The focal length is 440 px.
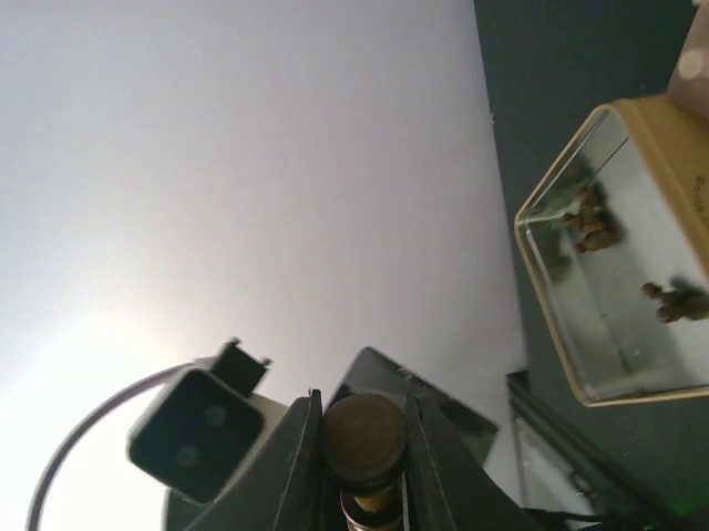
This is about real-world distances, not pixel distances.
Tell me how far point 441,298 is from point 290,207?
0.26 meters

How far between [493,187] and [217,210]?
15.96 inches

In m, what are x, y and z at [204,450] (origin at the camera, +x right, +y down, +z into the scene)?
(-0.059, 0.074, 0.174)

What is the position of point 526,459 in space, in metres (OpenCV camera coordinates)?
(0.274, 0.300, 0.667)

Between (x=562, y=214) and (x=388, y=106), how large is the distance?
30.7 cm

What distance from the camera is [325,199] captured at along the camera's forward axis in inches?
24.79

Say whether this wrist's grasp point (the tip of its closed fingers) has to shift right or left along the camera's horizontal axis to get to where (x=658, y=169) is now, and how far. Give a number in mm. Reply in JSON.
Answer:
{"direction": "right", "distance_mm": 171}

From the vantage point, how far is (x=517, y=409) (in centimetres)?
66.2

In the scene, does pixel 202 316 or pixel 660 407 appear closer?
pixel 660 407

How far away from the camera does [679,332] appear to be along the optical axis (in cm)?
31.5

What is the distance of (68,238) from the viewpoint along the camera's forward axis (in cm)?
60.6

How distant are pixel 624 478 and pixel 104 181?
0.72 meters

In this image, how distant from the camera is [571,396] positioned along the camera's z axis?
498 mm

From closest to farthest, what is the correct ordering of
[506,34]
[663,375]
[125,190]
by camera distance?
[663,375]
[506,34]
[125,190]

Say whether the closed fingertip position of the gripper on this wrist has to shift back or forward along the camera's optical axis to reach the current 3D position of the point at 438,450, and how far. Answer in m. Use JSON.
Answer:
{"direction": "back", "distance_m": 0.031}

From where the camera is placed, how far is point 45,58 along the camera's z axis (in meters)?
0.58

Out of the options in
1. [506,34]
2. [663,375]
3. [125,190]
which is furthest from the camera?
[125,190]

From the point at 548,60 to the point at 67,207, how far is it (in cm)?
62.7

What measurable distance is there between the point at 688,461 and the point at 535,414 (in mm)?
268

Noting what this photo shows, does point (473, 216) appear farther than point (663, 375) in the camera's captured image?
Yes

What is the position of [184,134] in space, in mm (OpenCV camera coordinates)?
(-232, -186, 605)

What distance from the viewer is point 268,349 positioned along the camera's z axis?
65.0 cm

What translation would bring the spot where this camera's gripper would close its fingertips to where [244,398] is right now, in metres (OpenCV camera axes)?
(-0.048, 0.023, 0.090)

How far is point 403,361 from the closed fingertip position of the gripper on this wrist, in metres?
0.59

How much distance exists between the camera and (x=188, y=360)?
2.106ft

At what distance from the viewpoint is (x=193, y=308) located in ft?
2.08

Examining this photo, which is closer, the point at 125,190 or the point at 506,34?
the point at 506,34
